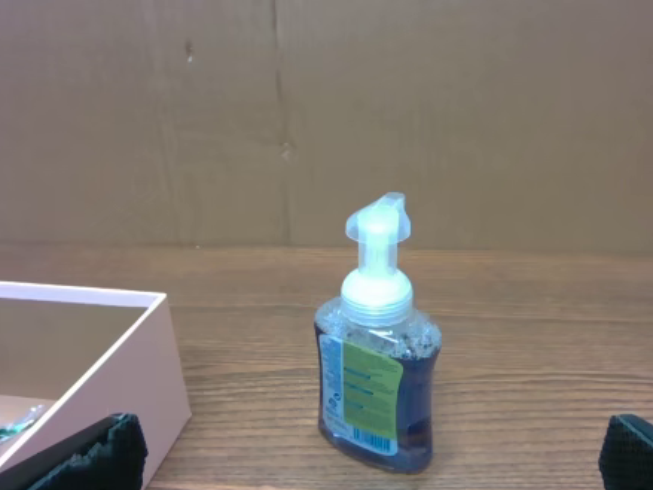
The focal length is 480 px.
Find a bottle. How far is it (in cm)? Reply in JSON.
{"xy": [378, 337], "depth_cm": 27.6}
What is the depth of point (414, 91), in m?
0.550
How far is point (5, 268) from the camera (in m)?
0.576
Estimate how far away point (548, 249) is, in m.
0.632
